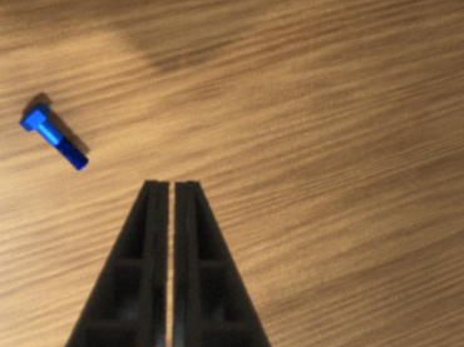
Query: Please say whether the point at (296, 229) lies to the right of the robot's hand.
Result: Yep
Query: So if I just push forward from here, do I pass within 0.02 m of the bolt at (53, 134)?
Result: Nope
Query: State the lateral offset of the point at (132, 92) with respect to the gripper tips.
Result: 0.013 m to the left
